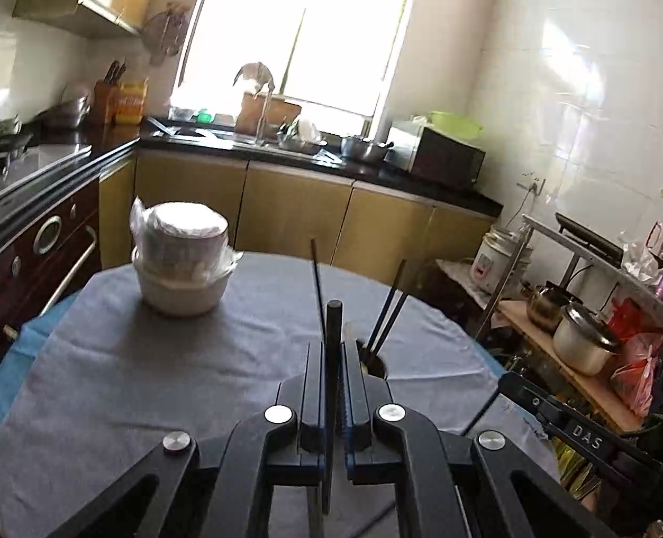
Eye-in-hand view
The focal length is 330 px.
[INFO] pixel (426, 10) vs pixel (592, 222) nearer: Pixel (592, 222).
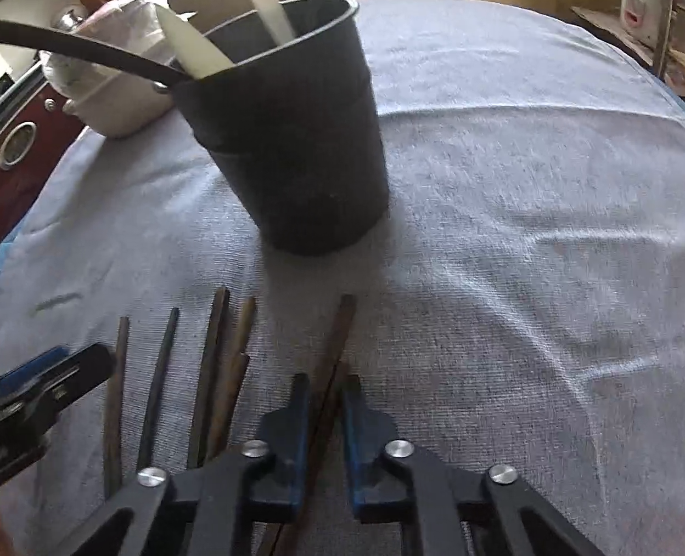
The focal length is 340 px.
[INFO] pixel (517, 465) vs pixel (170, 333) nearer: Pixel (517, 465).
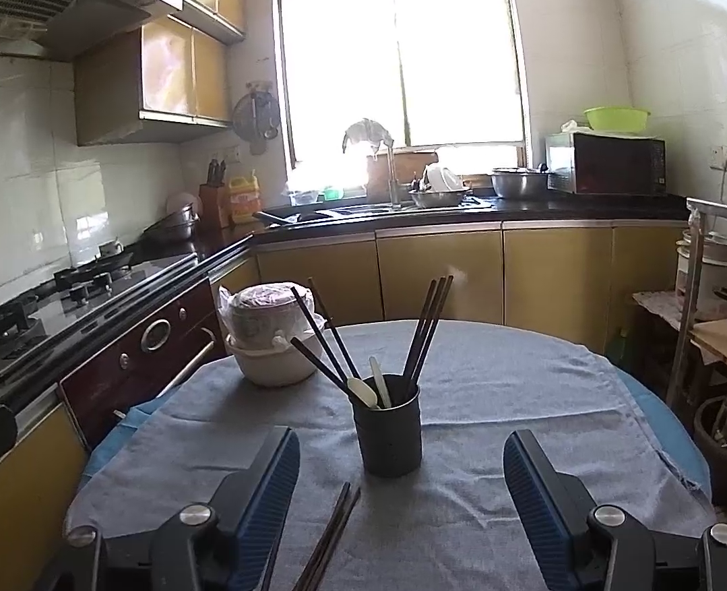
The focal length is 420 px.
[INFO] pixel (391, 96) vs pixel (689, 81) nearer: Pixel (689, 81).
